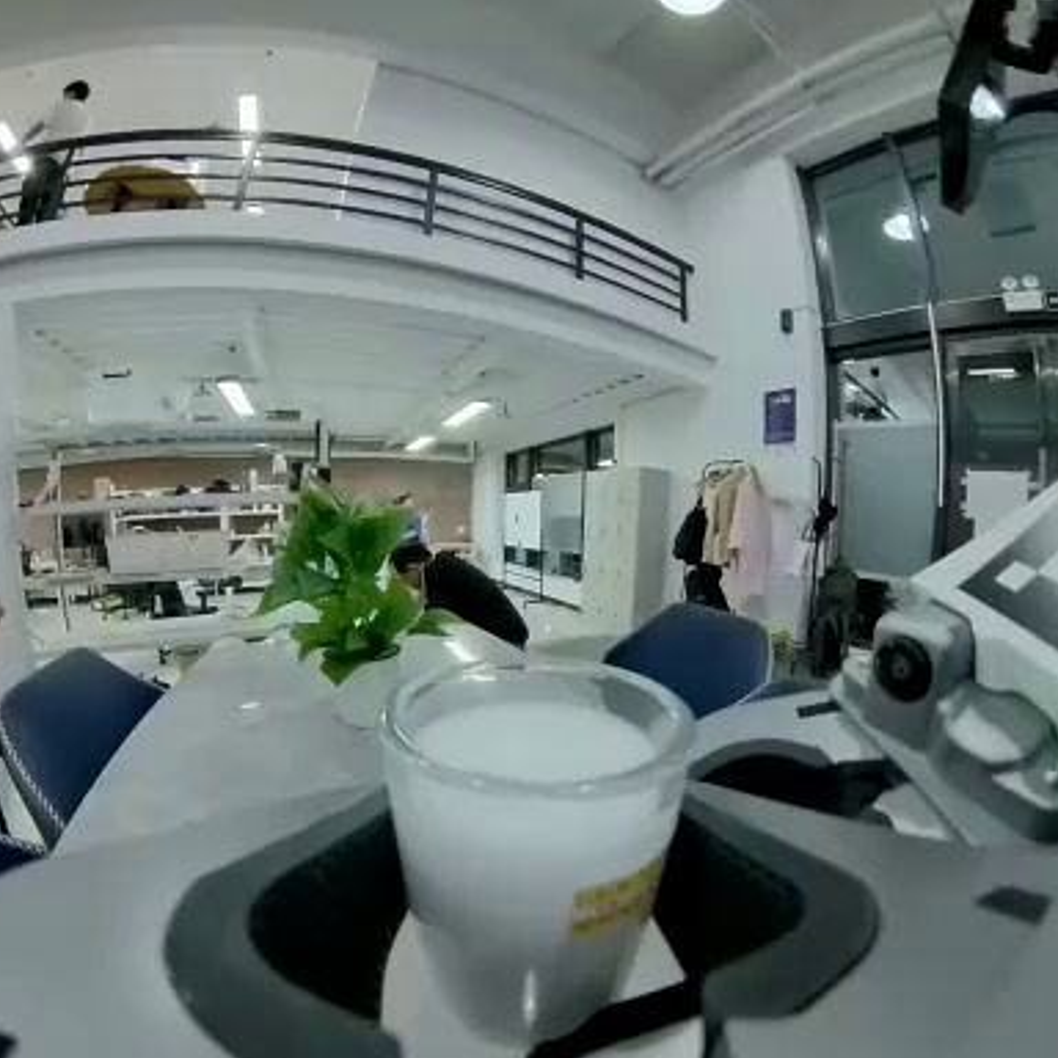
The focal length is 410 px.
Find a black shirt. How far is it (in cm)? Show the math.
Position in the image: (458, 588)
Endpoints: (425, 574), (523, 617)
Span in pixels = √((523 - 425)² + (617 - 574)²) = 107 px
Physical span ≈ 55.2 cm
Depth = focal length · physical span / span in pixels = 410 · 55.2 / 107 = 211.5 cm
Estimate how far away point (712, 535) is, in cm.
315.9
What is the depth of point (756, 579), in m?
3.159
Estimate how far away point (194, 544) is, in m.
1.985
